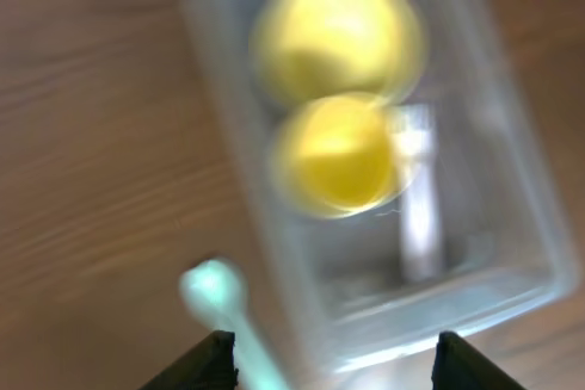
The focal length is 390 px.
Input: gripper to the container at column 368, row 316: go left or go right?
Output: Right.
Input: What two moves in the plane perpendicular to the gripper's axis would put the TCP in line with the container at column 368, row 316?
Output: Right: 3.8 centimeters; down: 17.2 centimeters.
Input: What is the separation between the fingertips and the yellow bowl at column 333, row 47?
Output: 31.2 centimeters.
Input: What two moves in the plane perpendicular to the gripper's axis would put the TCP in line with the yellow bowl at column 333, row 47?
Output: Right: 0.5 centimeters; up: 5.5 centimeters.
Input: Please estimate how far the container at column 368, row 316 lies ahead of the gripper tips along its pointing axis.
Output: 21.2 centimeters.
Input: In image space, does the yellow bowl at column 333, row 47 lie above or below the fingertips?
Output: Above.
